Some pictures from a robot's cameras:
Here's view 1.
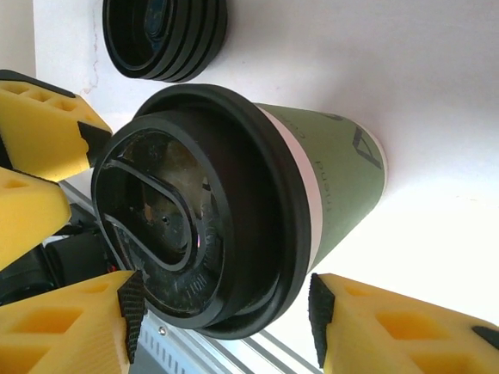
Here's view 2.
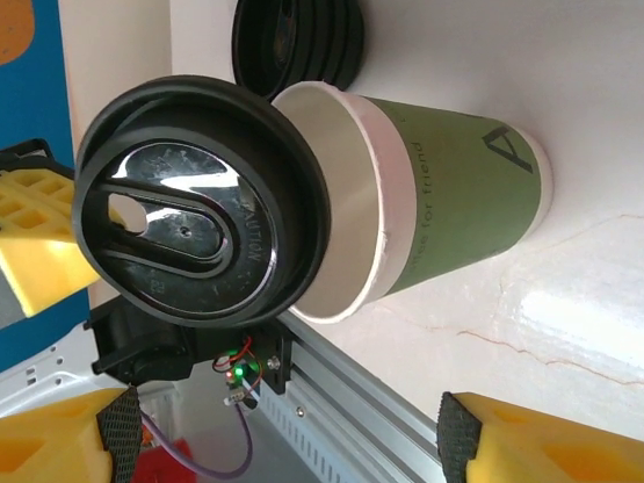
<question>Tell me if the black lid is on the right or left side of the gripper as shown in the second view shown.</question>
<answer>Left</answer>
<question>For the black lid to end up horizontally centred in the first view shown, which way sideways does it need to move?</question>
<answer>Right</answer>
